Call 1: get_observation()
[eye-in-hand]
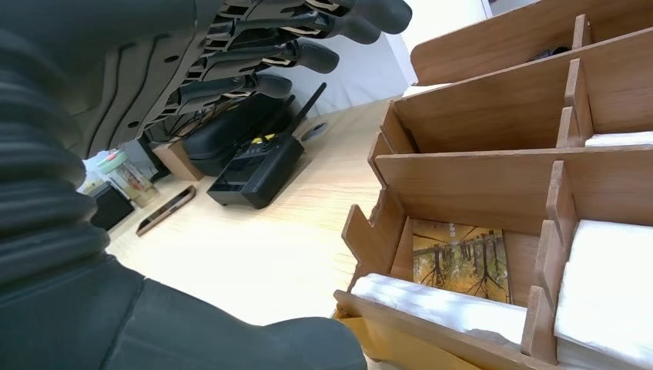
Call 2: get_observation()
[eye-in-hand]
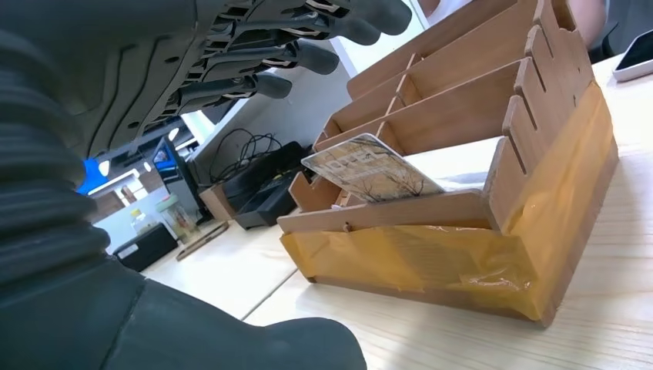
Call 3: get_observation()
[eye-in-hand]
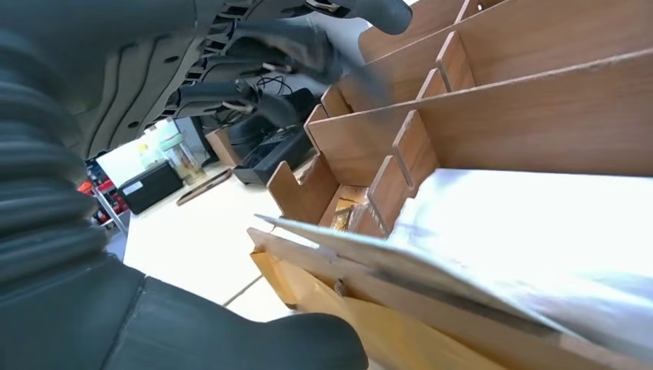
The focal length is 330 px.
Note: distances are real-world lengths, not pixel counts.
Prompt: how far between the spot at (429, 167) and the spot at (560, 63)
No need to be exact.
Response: About 7 centimetres, straight-line.

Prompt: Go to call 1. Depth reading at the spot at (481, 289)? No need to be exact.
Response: That's 17 centimetres.

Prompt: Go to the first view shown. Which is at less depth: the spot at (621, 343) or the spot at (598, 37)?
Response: The spot at (621, 343), it seems.

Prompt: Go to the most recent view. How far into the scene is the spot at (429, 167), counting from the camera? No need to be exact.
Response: Roughly 15 centimetres.

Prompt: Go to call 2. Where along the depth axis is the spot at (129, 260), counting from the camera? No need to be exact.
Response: Depth: 114 centimetres.

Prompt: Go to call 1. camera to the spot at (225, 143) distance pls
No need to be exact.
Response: The camera is 69 centimetres from the spot at (225, 143).

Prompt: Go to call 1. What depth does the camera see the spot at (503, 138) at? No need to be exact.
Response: Estimated at 18 centimetres.

